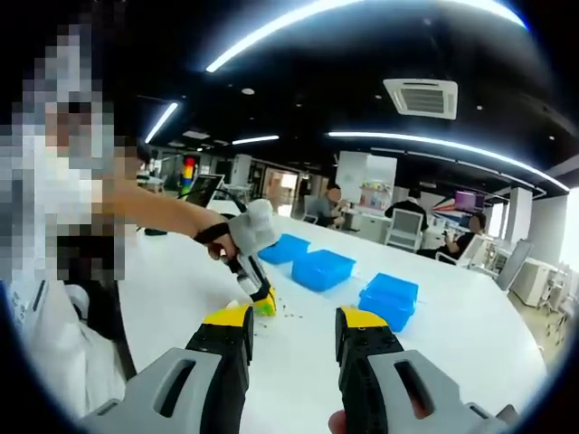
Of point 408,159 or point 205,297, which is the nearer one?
point 205,297

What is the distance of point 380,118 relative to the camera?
2657mm

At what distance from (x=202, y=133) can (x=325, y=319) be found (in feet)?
17.80

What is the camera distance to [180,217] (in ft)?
0.87

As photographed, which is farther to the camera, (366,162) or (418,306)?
(366,162)

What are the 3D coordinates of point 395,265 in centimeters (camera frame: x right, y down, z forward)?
(39.9, 16.9, 64.6)

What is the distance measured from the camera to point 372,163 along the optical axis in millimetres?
3829

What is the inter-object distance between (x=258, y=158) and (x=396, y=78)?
12.222 ft

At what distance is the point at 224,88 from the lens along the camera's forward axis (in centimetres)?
256.1

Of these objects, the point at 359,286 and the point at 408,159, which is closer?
the point at 359,286

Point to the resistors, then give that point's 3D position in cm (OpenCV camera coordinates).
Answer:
(286, 316), at (-0.9, 16.6, 30.8)

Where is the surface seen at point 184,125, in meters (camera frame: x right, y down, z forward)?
(-2.831, -2.538, 4.016)

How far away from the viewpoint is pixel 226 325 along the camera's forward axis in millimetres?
83

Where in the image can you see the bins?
(323, 268)

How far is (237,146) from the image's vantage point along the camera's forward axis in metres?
4.65

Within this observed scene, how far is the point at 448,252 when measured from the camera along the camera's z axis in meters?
1.47

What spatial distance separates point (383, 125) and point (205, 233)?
140.12 inches

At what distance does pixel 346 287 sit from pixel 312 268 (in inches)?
4.36

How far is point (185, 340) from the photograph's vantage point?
19.5 cm
